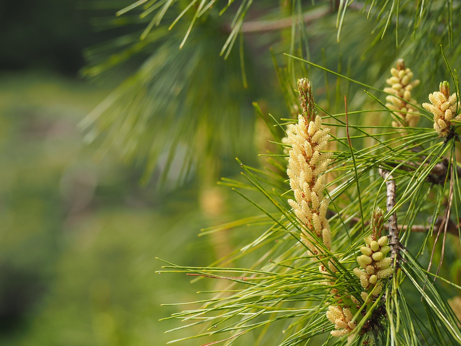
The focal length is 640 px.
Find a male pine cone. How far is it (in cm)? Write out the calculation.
Position in the image: (309, 174)
Endpoints: (303, 78), (321, 271)
Size in pixels = √((321 - 303)² + (271 - 78)²) = 194 px
True size ≈ 11.8 cm
Distance = focal length × true size / size in pixels = 640 × 11.8 / 194 = 38.9 cm
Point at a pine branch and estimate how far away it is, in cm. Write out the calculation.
Position in the image: (393, 216)
Endpoints: (386, 171), (396, 270)
Size in pixels = √((396 - 386)² + (270 - 171)²) = 100 px
True size ≈ 6.4 cm
Distance = focal length × true size / size in pixels = 640 × 6.4 / 100 = 41.0 cm
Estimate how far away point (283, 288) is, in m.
0.39
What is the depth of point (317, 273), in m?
0.41
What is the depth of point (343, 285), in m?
0.39
